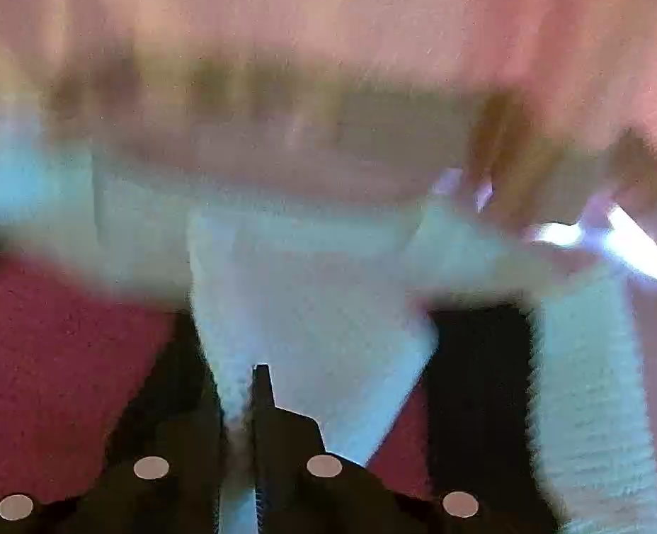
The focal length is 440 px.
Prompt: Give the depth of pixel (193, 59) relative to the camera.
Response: approximately 0.211 m

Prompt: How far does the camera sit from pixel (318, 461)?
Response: approximately 0.081 m

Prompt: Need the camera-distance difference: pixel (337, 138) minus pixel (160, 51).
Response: approximately 0.054 m

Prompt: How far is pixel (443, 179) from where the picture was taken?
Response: approximately 0.279 m

